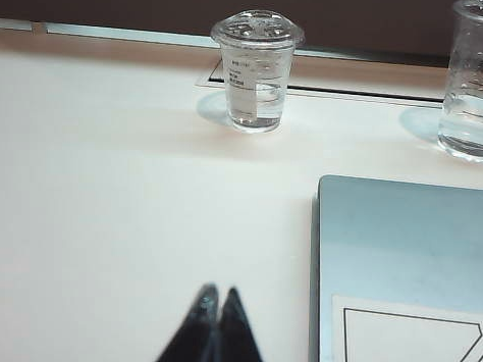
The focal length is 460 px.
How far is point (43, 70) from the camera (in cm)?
62.9
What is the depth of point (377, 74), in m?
0.674
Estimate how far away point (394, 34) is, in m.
0.691
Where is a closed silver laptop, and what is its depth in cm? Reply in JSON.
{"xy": [450, 269], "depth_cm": 30.5}
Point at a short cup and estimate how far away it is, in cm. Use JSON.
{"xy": [256, 71], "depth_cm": 46.1}
